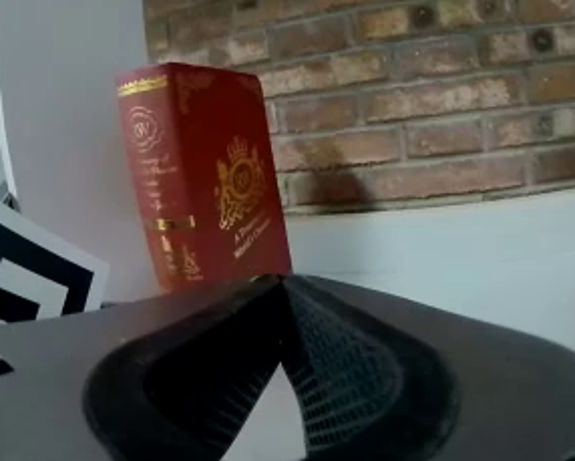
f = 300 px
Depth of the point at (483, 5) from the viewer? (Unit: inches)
11.7 in.
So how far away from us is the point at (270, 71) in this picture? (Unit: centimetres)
It's about 41.6 cm away.
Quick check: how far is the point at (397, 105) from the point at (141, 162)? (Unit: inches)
Straight line: 13.8 in.
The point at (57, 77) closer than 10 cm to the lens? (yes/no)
No
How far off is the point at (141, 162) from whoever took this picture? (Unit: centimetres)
About 19.2 cm from the camera.
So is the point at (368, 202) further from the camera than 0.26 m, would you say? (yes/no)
Yes
